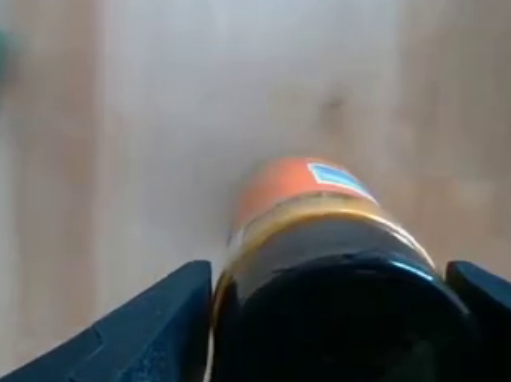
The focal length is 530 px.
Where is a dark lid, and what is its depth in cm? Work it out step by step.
Position in the image: (345, 377)
Endpoints: (214, 368), (479, 368)
Span in the image = 479 - 214 = 265 px
Real span ≈ 4.1 cm
Distance = focal length * real span / span in the image = 530 * 4.1 / 265 = 8.2 cm
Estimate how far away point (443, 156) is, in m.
0.187
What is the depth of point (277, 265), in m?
0.081
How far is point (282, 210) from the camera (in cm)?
10.6
